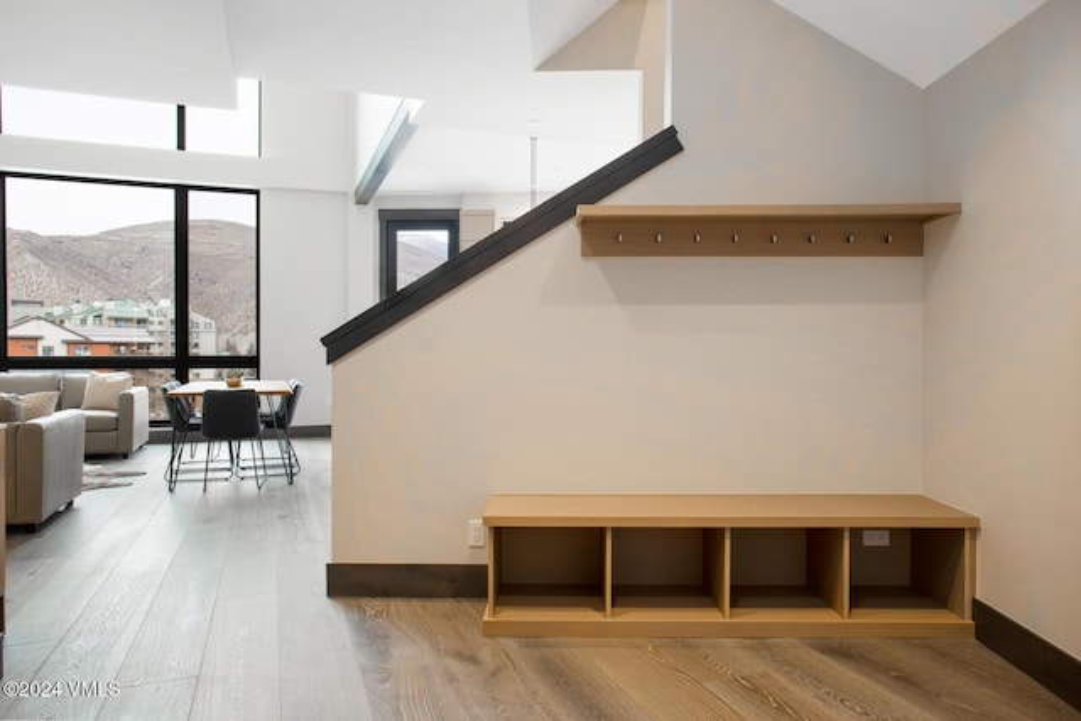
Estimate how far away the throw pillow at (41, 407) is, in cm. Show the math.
Opposite edges: (19, 399), (60, 392)
True size ≈ 26.6 cm
Size in the image = √((60 - 19)² + (399 - 392)²) = 42 px
Focal length ≈ 750 px
Depth = focal length × true size / size in the image = 750 × 26.6 / 42 = 475.0 cm
